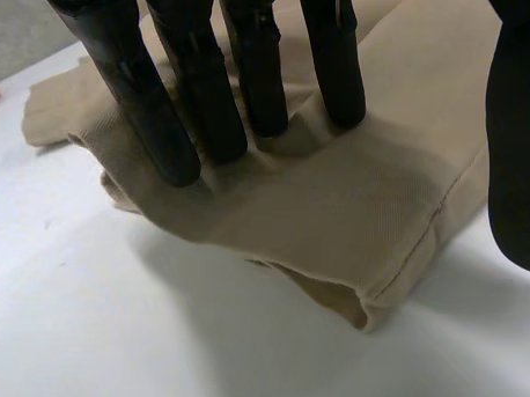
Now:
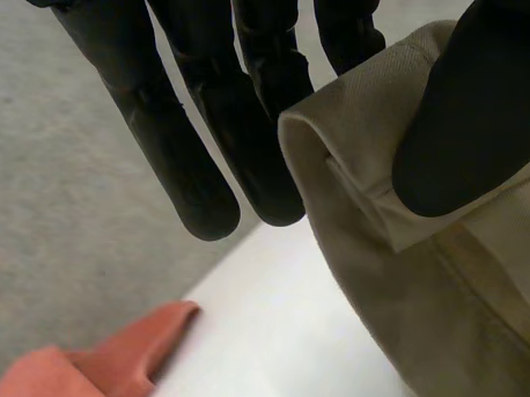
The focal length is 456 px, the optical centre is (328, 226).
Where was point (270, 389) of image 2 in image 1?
[19, 138]
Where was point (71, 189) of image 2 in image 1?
out of view
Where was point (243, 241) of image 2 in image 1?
[65, 48]
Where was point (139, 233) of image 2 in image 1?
out of view
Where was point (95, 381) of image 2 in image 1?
out of view
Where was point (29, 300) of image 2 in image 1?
out of view
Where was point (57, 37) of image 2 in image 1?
out of view
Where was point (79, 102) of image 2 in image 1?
out of view
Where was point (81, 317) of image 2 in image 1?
out of view
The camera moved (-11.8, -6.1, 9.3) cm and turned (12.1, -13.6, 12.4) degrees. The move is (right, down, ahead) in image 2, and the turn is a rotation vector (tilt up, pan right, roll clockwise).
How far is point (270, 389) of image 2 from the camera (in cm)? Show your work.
Match in image 1: (19, 138)
Lens distortion: small
Without the rotation = (19, 138) rotated by (-12.1, 13.6, -12.4) degrees = (157, 289)
Parallax in x = 157 - 270 = -113 px
Pixels from centre = 157 - 328 = -171 px
Depth = (focal length · move right - pixels from centre · move ahead) / parallax = (456 · (-11.8) - (-171) · 9.3) / (-113) = (-5380.8 - (-1590.3)) / (-113) = -3790.5 / (-113) = 33.5 cm
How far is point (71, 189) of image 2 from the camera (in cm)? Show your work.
Match in image 1: out of view, so can't triangulate
Depth by eye ≈ 56.1 cm
